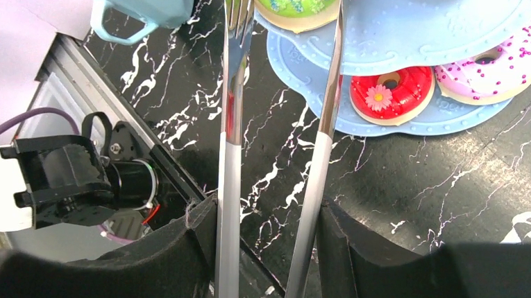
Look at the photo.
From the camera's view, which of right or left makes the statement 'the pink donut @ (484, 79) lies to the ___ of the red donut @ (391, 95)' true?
right
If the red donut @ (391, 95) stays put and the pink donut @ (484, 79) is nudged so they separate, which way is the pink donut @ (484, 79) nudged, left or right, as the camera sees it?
right
